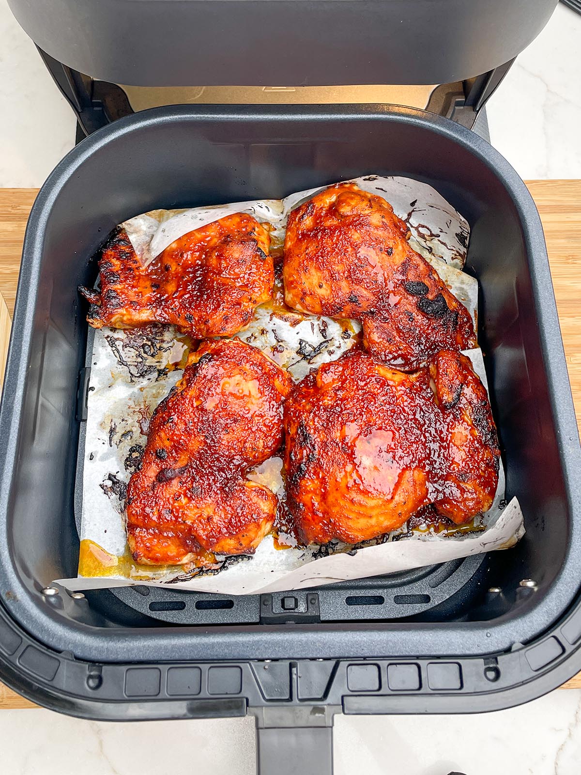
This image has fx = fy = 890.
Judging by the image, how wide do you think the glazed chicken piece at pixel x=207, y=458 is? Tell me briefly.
6.8cm or so.

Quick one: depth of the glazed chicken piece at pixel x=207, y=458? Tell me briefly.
The glazed chicken piece at pixel x=207, y=458 sits about 43.4cm away.

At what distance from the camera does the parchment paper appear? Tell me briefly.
47.2cm, roughly.

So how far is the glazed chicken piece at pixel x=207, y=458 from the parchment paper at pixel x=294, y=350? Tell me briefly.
It comes to 7.9cm.

